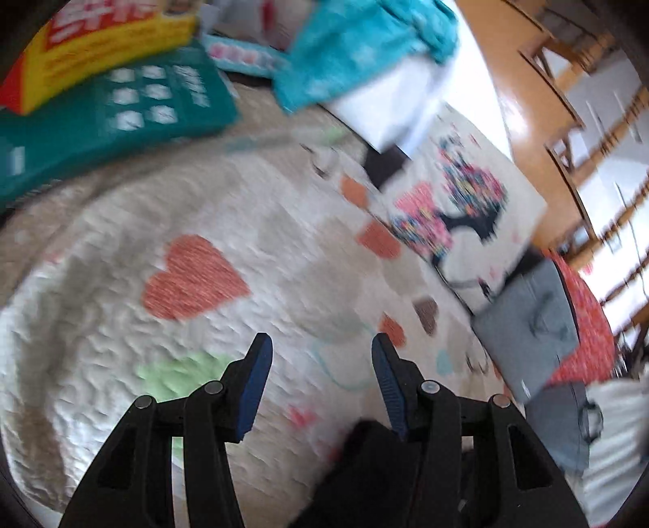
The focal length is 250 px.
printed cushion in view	Yes.
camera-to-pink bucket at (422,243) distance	Not in the image.
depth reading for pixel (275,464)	15.5cm.
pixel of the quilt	(122,317)
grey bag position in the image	(531,321)
